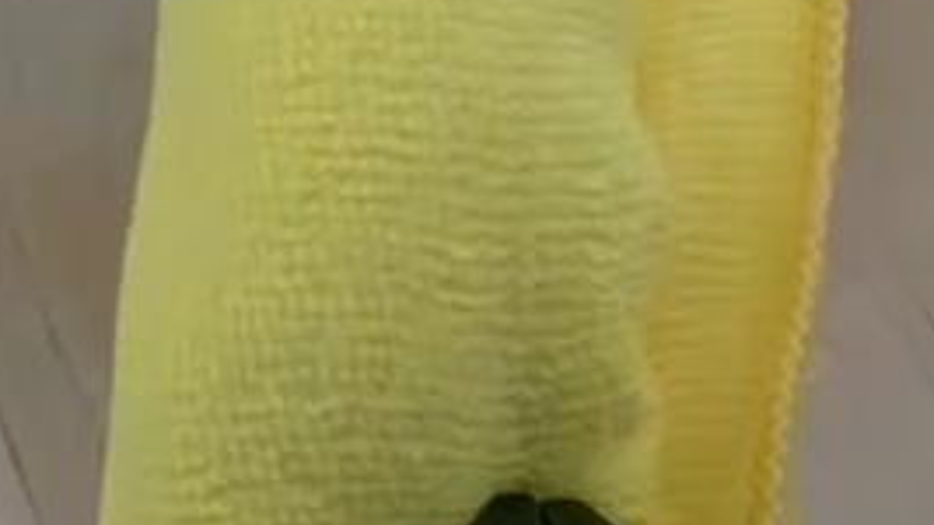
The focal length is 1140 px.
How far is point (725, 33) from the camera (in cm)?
12.3
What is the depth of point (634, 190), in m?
0.108
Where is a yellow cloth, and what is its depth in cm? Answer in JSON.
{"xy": [477, 215], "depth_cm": 10.1}
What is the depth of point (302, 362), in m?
0.097
